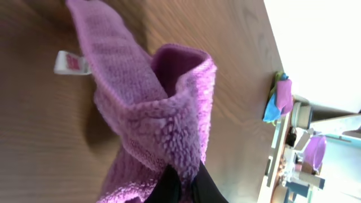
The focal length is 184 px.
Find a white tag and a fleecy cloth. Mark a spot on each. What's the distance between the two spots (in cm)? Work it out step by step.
White tag: pixel (70, 63), depth ≈ 15.6 cm
Fleecy cloth: pixel (153, 113), depth ≈ 7.8 cm
Gap across the image ≈ 9.2 cm
Depth gap = 15.6 − 7.8 = 7.8 cm
Straight-line distance = √(gap across the image² + depth gap²) = √(9.2² + 7.8²) = 12.1 cm
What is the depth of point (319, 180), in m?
1.497
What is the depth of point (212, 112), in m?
0.374
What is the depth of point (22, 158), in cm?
14.2
